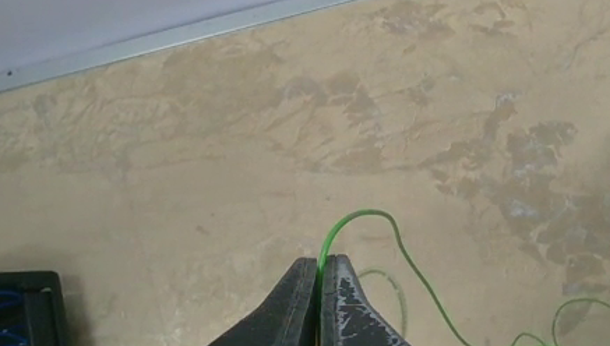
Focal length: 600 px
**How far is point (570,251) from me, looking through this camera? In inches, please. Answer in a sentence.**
The camera sees point (570,251) at a depth of 17.4 in.

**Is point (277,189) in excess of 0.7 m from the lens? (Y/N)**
N

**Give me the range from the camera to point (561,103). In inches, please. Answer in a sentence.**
Point (561,103) lies at roughly 19.4 in from the camera.

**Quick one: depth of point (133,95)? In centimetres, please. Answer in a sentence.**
From the lens, point (133,95) is about 56.5 cm away.

